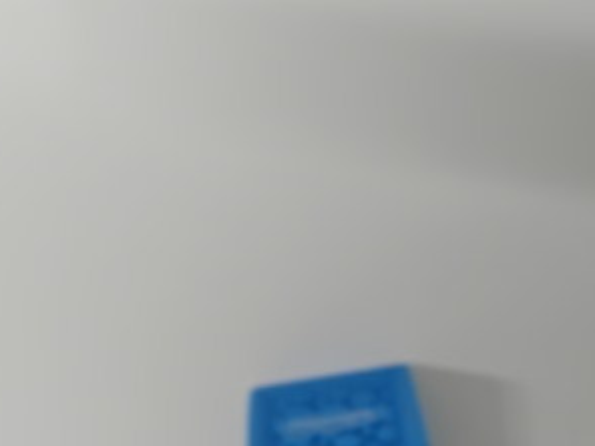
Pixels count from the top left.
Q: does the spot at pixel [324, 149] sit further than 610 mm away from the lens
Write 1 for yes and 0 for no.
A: 0
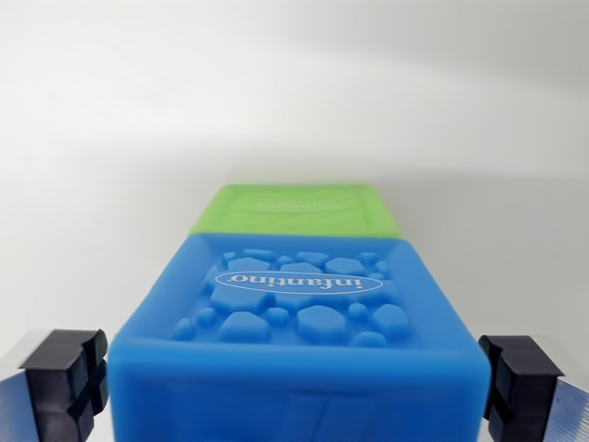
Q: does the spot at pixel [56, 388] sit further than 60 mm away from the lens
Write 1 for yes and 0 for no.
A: 1
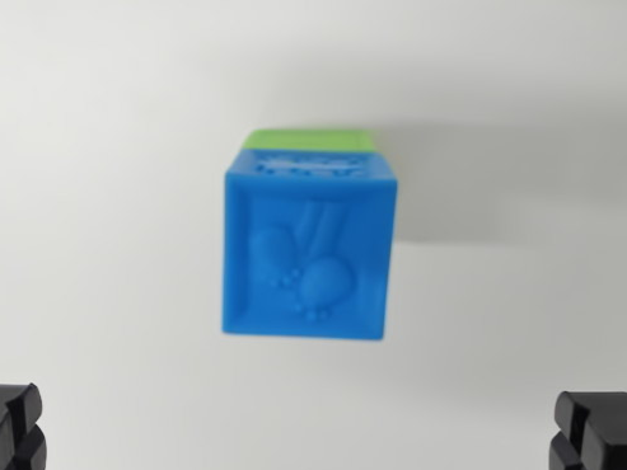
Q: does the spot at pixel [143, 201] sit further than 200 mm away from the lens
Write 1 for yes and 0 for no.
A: 1
